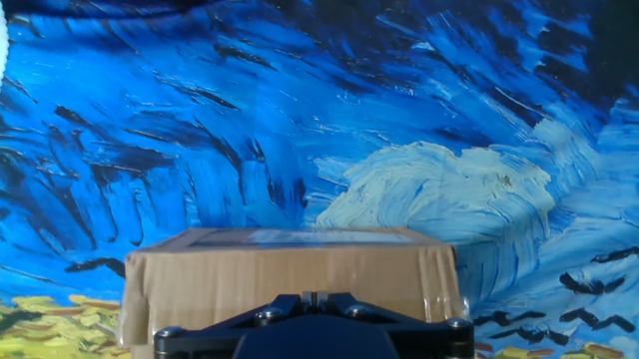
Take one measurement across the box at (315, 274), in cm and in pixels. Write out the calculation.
Physical size ~ 20.7 cm
Edges: (123, 299), (455, 257)
Apparent size = sqrt((455 - 123)**2 + (299 - 257)**2) = 335 px
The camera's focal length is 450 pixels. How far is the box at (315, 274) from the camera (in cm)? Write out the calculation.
Depth = focal length * physical size / apparent size = 450 * 20.7 / 335 = 27.8 cm
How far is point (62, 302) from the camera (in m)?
0.42
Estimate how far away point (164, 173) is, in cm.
42.9
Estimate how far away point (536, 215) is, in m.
0.43
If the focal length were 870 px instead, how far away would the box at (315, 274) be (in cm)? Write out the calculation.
Depth = focal length * physical size / apparent size = 870 * 20.7 / 335 = 53.8 cm
